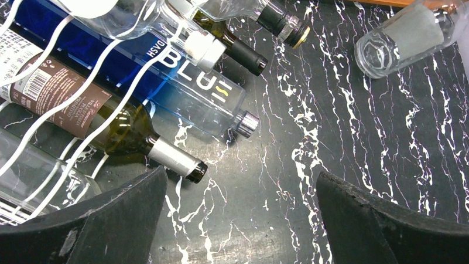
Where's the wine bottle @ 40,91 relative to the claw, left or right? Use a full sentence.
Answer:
To center on the wine bottle @ 40,91, the arm must translate left.
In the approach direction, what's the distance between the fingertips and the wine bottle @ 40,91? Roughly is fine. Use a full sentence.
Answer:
The gripper's remaining advance to be level with the wine bottle @ 40,91 is 115 millimetres.
